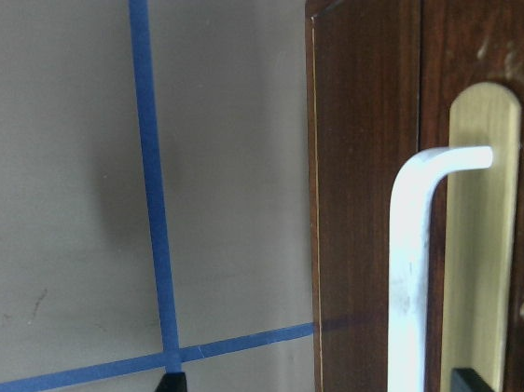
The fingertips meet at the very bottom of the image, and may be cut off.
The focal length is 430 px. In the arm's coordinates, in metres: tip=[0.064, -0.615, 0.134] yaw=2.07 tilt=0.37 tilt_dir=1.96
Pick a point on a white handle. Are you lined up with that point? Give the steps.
White handle: pixel (421, 172)
Going straight down, the gripper lands at: (228, 284)
Error right in the image ≈ 0.027 m
Error up in the image ≈ 0.076 m
Image right, in the arm's axes = (cos(yaw), sin(yaw)) = (cos(2.07), sin(2.07)) = (-0.479, 0.878)
Image up, in the arm's axes = (-sin(yaw), cos(yaw)) = (-0.878, -0.479)
Move = error right · image right + error up · image up = 0.027 · (-0.479, 0.878) + 0.076 · (-0.878, -0.479) = (-0.080, -0.013) m
New position = tip + move = (0.064, -0.615) + (-0.080, -0.013) = (-0.016, -0.628) m
Length of the move = √((-0.080)² + (-0.013)²) = 0.081 m
Lined up (within 0.02 m)? 0.081 ≥ 0.02, so no
